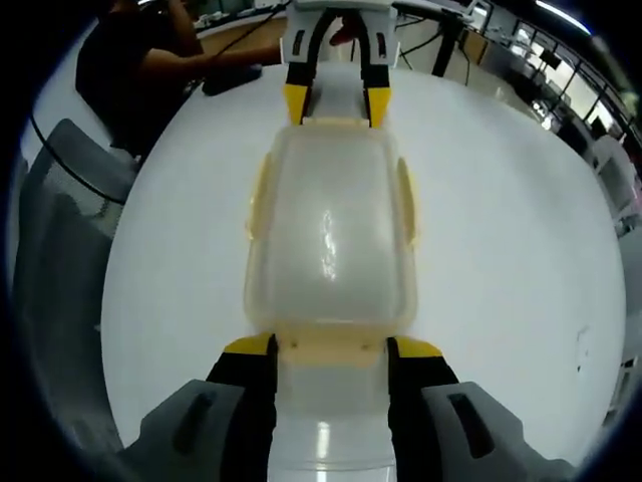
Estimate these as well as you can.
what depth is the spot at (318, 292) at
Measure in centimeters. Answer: Estimated at 13.6 centimeters.
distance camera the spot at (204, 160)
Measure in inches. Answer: Around 6.9 inches.
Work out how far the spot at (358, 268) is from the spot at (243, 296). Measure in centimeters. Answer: I get 8.0 centimeters.
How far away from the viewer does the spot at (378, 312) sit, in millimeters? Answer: The depth is 131 millimeters.
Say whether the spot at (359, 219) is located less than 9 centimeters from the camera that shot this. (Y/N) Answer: N.
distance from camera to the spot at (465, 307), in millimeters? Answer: The depth is 127 millimeters.
